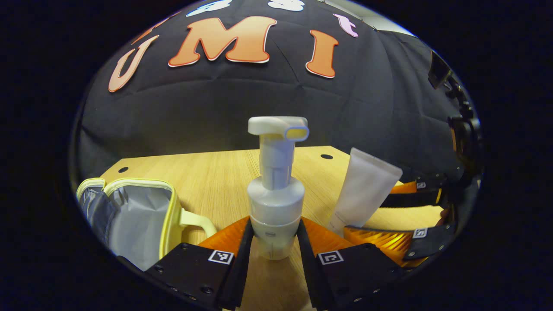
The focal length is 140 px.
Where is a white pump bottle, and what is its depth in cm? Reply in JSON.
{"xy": [275, 189], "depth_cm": 9.3}
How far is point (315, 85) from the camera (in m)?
0.528
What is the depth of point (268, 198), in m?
0.089
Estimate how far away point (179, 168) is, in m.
0.408
